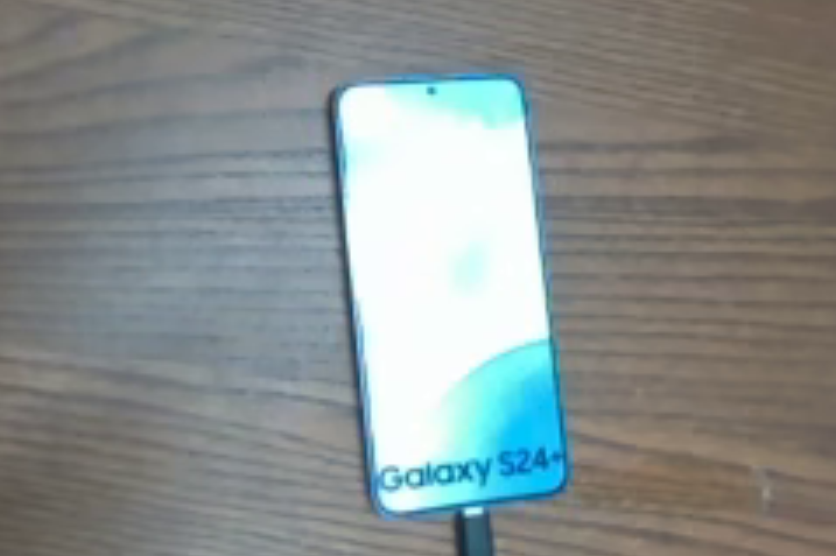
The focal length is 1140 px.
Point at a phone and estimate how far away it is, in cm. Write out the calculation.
Pixel: (428, 131)
Edges: (426, 78), (472, 506)
Span in pixels = sqrt((472 - 426)^2 + (506 - 78)^2) = 430 px
Actual span: about 15.7 cm
Depth = focal length * actual span / span in pixels = 1140 * 15.7 / 430 = 41.6 cm
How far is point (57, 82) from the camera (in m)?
0.404
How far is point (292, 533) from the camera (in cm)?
40.3
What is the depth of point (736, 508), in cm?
43.9
